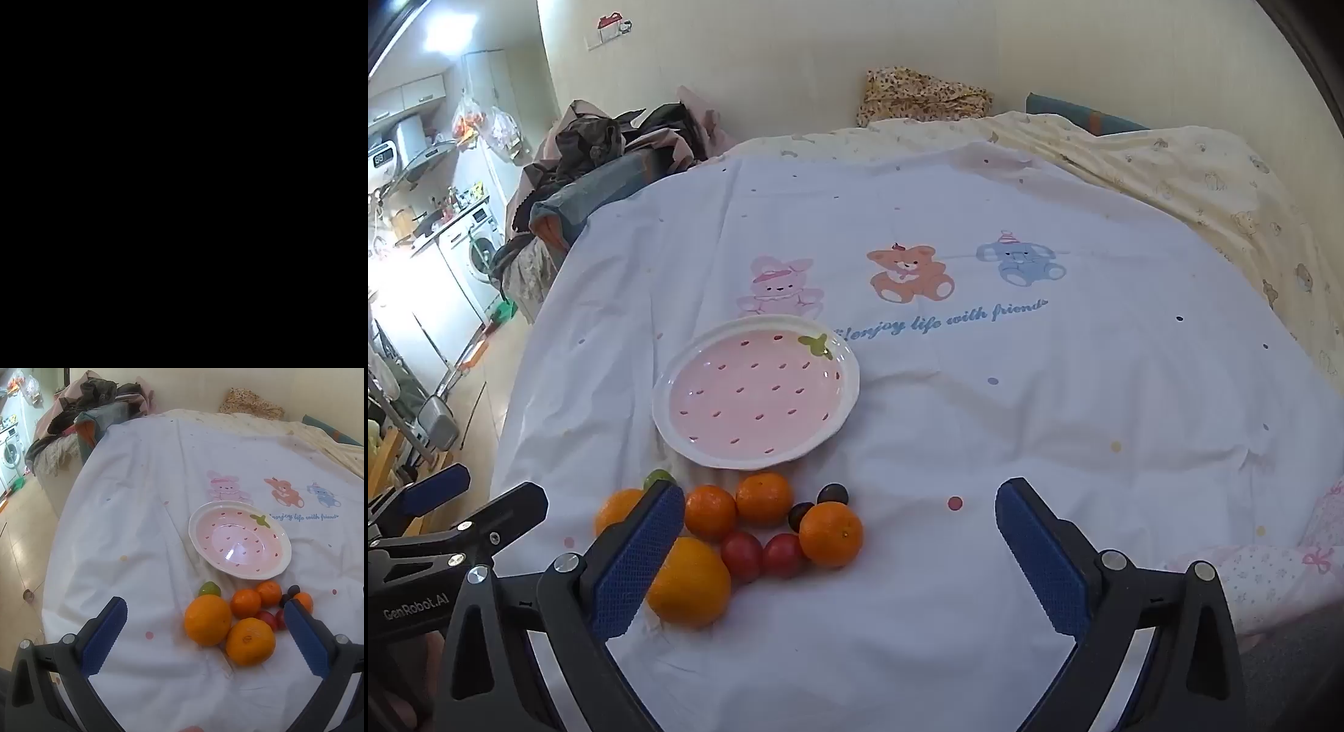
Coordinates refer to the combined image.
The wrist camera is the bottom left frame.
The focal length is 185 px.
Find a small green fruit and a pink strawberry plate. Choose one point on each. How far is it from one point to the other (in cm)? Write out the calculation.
Small green fruit: pixel (210, 590), depth ≈ 25.0 cm
Pink strawberry plate: pixel (200, 537), depth ≈ 33.4 cm
Gap across the image ≈ 7.8 cm
Depth gap = 33.4 − 25.0 = 8.4 cm
Straight-line distance = √(gap across the image² + depth gap²) = √(7.8² + 8.4²) = 11.5 cm
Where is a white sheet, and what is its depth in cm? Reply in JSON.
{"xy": [143, 533], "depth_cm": 30.8}
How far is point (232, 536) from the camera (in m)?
0.361
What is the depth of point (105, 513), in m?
0.328
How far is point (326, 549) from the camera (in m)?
0.351
